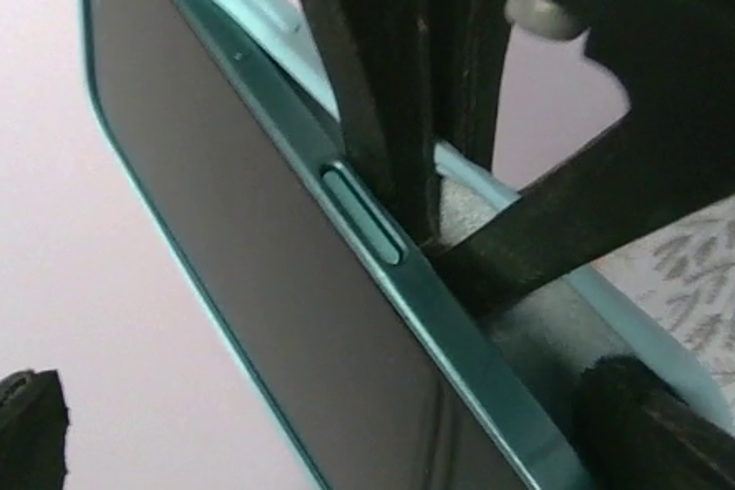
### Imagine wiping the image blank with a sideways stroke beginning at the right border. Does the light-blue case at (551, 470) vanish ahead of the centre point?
Yes.

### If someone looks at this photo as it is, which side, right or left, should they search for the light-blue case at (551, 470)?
Right.

